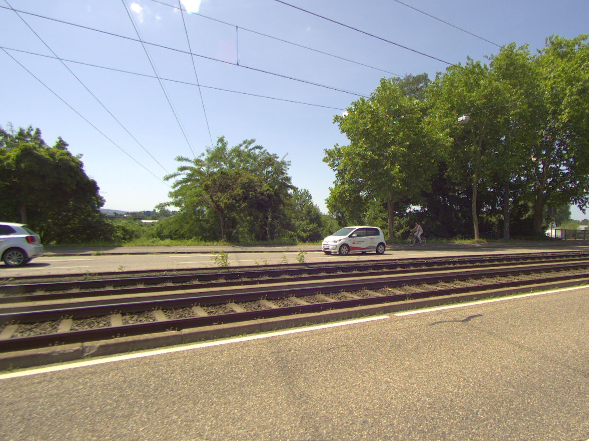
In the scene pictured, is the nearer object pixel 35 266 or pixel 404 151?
pixel 35 266

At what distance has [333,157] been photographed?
28.6m

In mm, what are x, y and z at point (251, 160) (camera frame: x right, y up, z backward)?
(-4990, 6807, -42665)

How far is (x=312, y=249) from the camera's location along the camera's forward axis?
20137mm

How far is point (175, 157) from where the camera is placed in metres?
38.9

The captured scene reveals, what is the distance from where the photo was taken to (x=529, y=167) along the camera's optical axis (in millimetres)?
36980

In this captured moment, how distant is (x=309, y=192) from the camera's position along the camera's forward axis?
220 feet

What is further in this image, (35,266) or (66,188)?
(66,188)

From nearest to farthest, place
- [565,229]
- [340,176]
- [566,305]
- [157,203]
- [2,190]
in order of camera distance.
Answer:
[566,305] < [2,190] < [340,176] < [157,203] < [565,229]

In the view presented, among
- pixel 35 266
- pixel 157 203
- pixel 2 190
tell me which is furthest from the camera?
pixel 157 203

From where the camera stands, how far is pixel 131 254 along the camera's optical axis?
1559 cm

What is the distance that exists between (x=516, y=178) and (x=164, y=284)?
126 feet

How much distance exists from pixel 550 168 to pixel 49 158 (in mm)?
46804

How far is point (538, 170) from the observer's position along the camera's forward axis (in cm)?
4208

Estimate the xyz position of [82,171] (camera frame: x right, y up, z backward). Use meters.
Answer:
(-11.70, 2.58, -20.67)

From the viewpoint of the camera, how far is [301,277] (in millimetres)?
9748

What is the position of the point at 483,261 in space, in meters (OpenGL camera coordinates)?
(7.26, -1.50, -13.54)

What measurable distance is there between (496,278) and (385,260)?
3.92 metres

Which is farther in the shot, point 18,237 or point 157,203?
point 157,203

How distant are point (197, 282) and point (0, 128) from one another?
2344cm

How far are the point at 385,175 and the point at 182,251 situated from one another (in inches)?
561

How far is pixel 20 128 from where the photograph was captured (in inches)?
958

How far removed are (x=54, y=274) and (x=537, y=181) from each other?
4343cm
